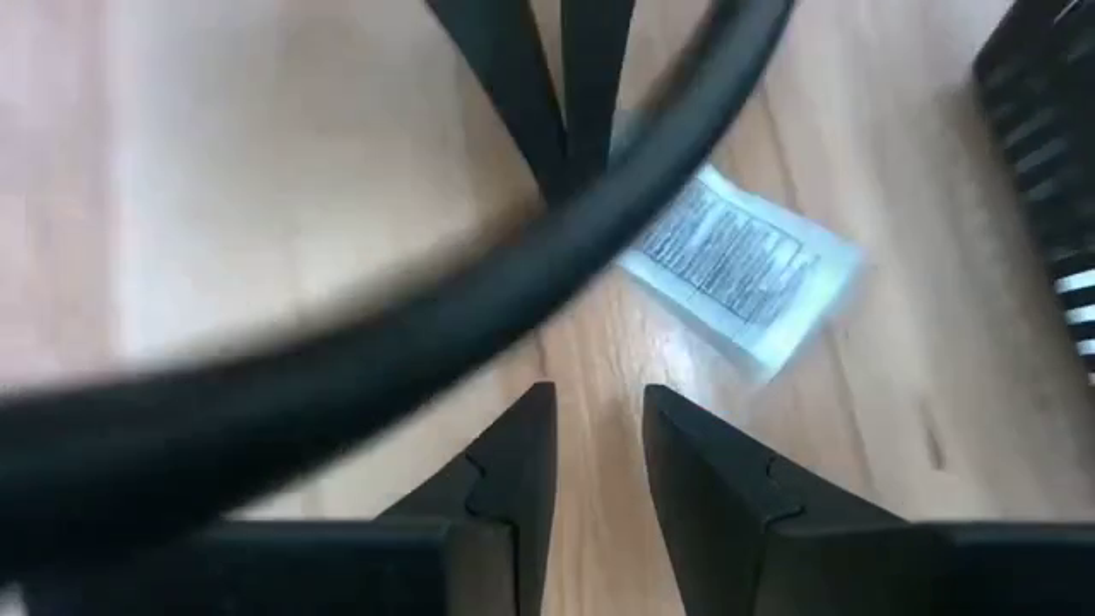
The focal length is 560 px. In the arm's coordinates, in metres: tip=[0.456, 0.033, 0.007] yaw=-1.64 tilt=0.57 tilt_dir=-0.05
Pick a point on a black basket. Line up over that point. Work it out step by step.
Black basket: pixel (1035, 60)
Going straight down, the gripper lands at: (595, 408)
Error right in the picture ≈ 0.088 m
Error up in the picture ≈ 0.067 m
Picture right, in the arm's axes = (cos(yaw), sin(yaw)) = (cos(-1.64), sin(-1.64)) = (-0.069, -0.998)
Picture up, in the arm's axes = (-sin(yaw), cos(yaw)) = (0.998, -0.069)
Move = error right × picture right + error up × picture up = 0.088 × (-0.069, -0.998) + 0.067 × (0.998, -0.069) = (0.061, -0.092) m
New position = tip + move = (0.456, 0.033) + (0.061, -0.092) = (0.517, -0.059) m
Distance to move = √(0.061² + (-0.092)²) = 0.110 m
Lined up to begin with (within 0.02 m)? 0.110 ≥ 0.02, so no
